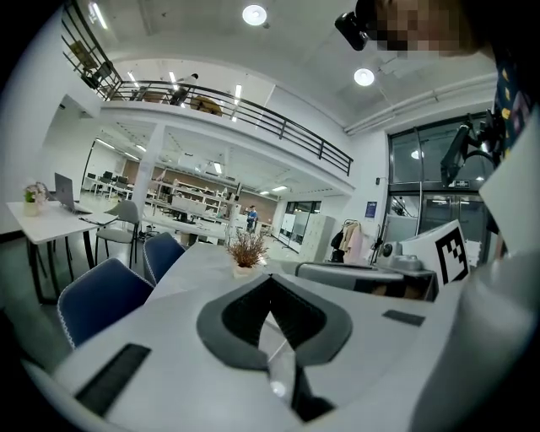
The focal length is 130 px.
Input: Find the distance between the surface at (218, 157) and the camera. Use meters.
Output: 4.012 m
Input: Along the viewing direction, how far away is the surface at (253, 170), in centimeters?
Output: 444.4 cm
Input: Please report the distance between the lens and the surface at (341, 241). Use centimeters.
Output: 300.1 cm
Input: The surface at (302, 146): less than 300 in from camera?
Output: Yep
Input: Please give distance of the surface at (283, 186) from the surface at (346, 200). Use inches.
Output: 91.7 in
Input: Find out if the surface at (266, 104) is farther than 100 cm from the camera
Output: Yep
